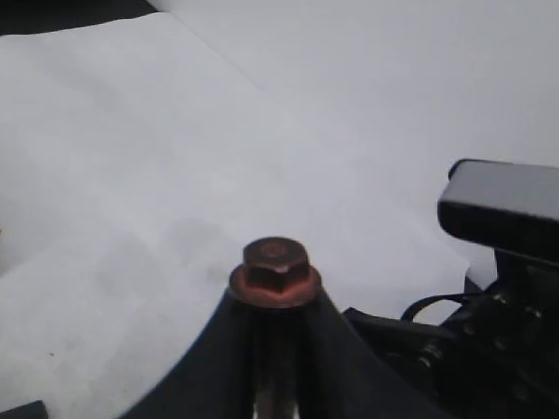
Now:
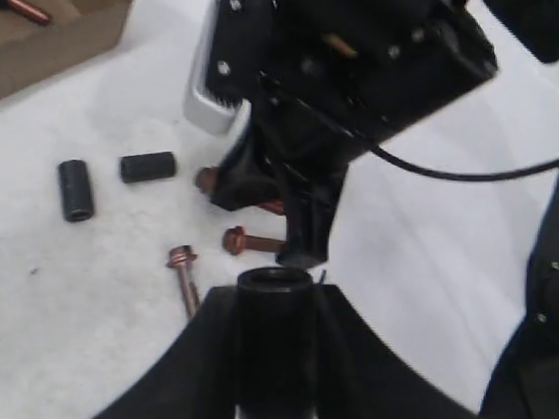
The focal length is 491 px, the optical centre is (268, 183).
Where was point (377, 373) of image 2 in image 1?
on the gripper
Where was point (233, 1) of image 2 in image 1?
moved
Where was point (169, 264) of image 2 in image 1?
out of view
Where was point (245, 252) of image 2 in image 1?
out of view
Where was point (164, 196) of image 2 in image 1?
out of view
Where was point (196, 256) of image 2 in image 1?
out of view
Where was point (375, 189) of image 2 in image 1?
hidden
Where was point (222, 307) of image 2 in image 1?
on the gripper
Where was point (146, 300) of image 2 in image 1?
out of view
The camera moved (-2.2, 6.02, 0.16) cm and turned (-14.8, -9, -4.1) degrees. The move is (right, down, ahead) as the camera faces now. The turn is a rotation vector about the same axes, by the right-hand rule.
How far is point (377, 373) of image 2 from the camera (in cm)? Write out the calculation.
Same point in image 1: it moves with the camera, so can't triangulate
Depth by eye ≈ 7.8 cm
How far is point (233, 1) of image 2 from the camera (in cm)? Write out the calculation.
Same point in image 1: it moved, so can't triangulate
Depth by eye ≈ 18.8 cm
